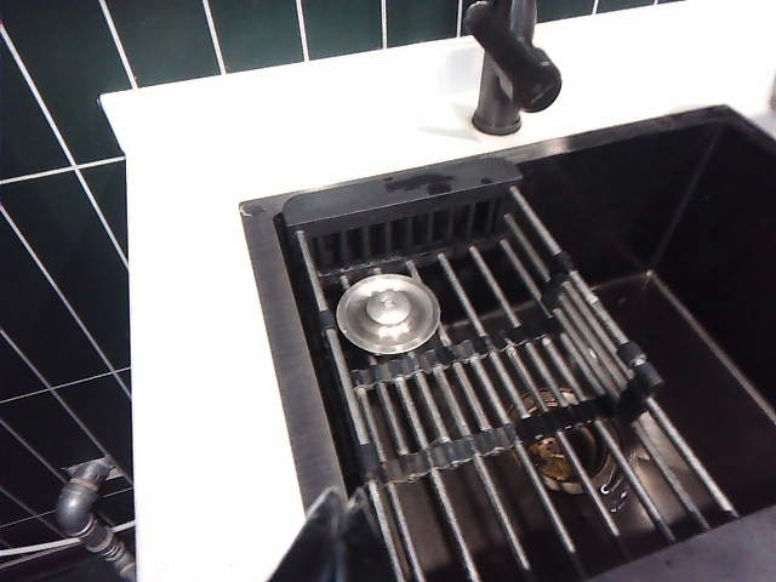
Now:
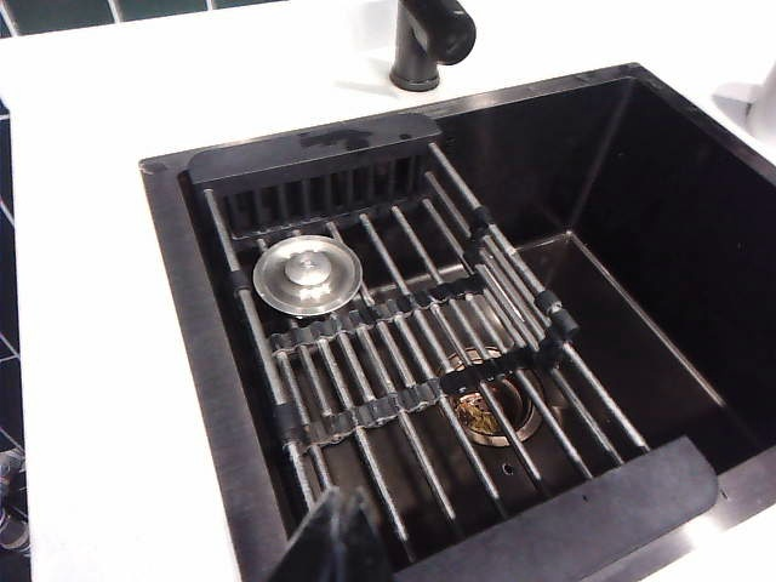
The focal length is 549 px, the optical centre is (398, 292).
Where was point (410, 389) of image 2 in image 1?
[485, 433]
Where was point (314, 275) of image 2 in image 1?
[393, 314]
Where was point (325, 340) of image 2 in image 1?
[402, 378]
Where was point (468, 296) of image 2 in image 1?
[545, 340]
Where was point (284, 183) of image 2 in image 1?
[369, 225]
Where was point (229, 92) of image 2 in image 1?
[320, 137]
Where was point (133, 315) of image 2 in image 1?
[232, 350]
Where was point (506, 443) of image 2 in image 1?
[580, 491]
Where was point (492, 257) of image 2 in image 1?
[572, 303]
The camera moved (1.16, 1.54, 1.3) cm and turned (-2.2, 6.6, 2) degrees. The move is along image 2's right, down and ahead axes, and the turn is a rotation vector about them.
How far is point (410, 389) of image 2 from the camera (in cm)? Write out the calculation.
In image 1: (485, 433)
Lens distortion: small
With the camera's turn undone = (485, 433) rotated by (2.2, -6.6, -2) degrees = (425, 407)
Parallax in y = 407 - 389 = 18 px
Pixels from centre = 407 - 292 = 115 px
Depth = (focal length * move down - pixels from centre * move ahead) / parallax = (549 * 1.54 - 115 * 1.3) / 18 = (845.46 - 149.5) / 18 = 695.96 / 18 = 38.7 cm
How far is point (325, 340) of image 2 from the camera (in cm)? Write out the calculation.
In image 1: (402, 378)
Lens distortion: small
With the camera's turn undone = (402, 378) rotated by (2.2, -6.6, -2) degrees = (341, 358)
Parallax in y = 358 - 340 = 18 px
Pixels from centre = 358 - 292 = 66 px
Depth = (focal length * move down - pixels from centre * move ahead) / parallax = (549 * 1.54 - 66 * 1.3) / 18 = (845.46 - 85.8) / 18 = 759.66 / 18 = 42.2 cm
